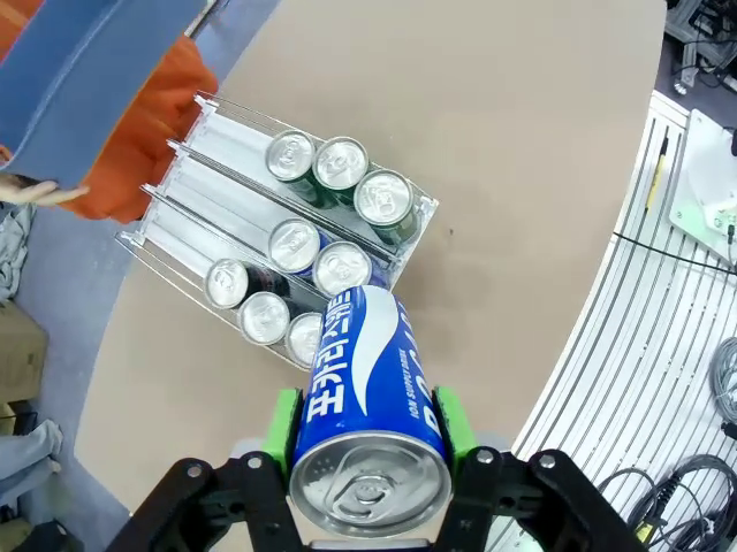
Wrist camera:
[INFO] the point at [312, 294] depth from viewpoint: 49.8 centimeters.
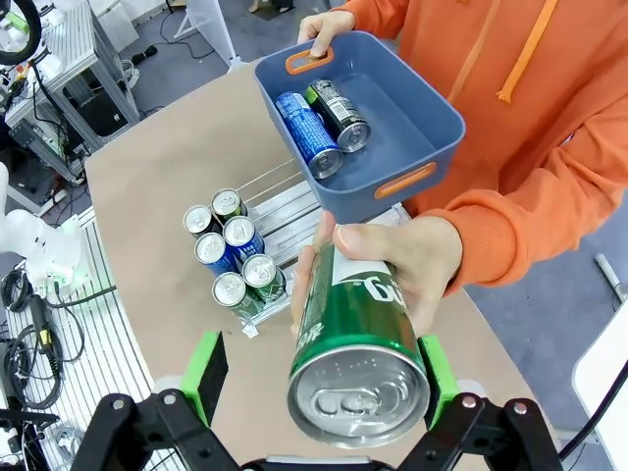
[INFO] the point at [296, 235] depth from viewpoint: 68.2 centimeters.
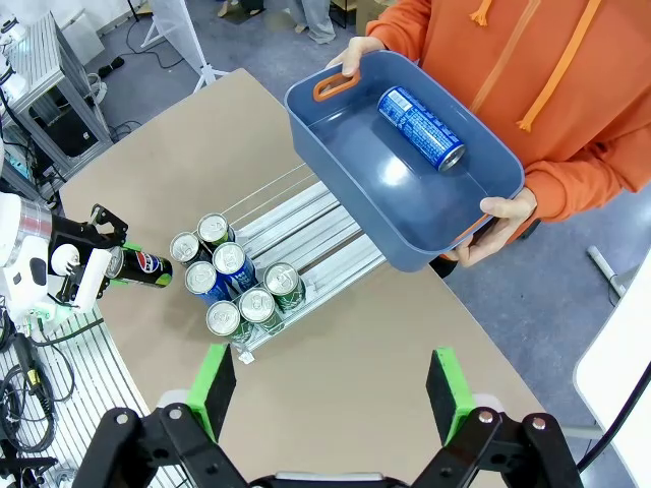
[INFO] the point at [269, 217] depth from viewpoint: 71.7 centimeters.
